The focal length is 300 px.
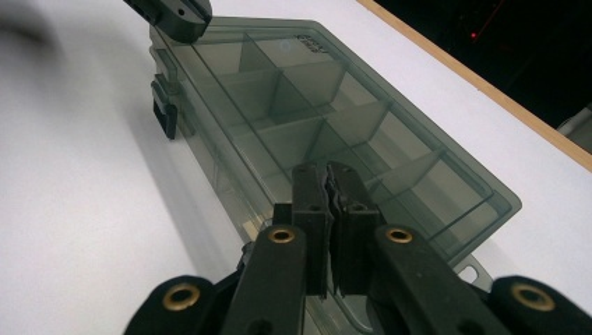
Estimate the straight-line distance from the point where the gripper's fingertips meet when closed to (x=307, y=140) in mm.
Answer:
73

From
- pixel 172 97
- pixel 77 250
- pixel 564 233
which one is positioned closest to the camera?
pixel 77 250

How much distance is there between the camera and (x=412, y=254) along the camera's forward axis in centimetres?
6.2

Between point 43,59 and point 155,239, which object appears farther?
point 43,59

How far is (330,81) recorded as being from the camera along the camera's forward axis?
233 millimetres

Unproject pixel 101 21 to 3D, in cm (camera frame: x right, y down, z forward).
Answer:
(-16.2, -12.2, 25.1)

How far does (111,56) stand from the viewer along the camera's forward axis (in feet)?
0.743

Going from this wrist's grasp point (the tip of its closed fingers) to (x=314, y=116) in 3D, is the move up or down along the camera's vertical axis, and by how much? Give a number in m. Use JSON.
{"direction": "up", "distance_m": 0.036}

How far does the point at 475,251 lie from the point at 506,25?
1.831 metres

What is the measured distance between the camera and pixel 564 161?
301 mm

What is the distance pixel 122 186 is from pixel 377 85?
6.79 inches

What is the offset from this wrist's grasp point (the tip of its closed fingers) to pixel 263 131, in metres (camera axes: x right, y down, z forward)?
(-0.025, -0.024, 0.039)

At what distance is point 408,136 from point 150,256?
0.169 meters

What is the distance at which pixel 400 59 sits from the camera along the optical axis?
359 millimetres

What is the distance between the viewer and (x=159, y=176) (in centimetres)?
17.0

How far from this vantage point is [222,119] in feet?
0.478

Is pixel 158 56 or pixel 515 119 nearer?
pixel 158 56

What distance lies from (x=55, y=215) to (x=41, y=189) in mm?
18

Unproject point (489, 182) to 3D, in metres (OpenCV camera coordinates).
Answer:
(0.110, 0.008, 0.171)

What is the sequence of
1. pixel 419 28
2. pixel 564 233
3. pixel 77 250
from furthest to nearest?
pixel 419 28
pixel 564 233
pixel 77 250

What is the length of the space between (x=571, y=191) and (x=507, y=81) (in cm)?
130.5

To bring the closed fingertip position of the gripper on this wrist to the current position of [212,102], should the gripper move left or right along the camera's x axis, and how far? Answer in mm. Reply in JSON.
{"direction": "left", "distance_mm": 50}

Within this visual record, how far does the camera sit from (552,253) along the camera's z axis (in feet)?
0.694

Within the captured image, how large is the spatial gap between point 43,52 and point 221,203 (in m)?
0.172

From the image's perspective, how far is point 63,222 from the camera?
140 mm

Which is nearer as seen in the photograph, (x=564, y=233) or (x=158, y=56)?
(x=158, y=56)

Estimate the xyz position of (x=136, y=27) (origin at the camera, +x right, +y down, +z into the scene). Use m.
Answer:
(-0.137, -0.121, 0.260)
